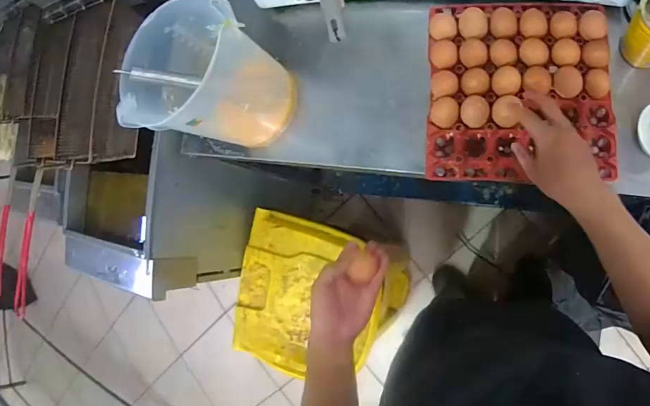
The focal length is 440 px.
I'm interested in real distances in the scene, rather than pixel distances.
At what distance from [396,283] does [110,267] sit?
0.95m

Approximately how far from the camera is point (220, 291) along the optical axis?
1834 millimetres

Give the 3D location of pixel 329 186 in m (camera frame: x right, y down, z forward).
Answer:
(0.018, -0.062, 1.610)

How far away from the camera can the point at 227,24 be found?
55.9 centimetres

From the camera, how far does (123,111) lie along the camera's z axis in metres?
0.63

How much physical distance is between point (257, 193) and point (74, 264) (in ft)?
1.86

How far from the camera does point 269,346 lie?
1.12 metres

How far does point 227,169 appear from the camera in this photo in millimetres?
1077

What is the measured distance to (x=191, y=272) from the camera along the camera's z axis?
0.99m

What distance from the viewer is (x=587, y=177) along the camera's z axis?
0.42 metres

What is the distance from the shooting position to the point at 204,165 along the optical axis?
998 millimetres

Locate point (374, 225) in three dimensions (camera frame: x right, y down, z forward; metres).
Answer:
(0.169, 0.078, 1.480)

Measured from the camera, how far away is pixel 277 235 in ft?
3.68

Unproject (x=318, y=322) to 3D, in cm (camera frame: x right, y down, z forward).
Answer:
(-1.2, 15.9, 56.8)
